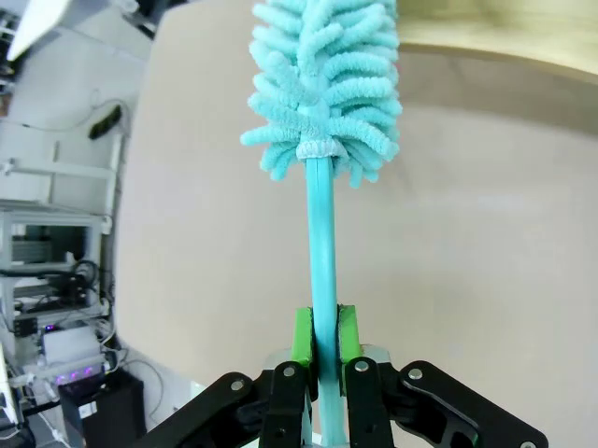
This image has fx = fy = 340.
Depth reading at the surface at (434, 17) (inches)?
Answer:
7.0 inches.
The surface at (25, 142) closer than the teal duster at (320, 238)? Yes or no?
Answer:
No.
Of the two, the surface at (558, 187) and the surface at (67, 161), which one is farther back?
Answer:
The surface at (67, 161).
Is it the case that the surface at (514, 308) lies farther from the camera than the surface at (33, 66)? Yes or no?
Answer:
No.
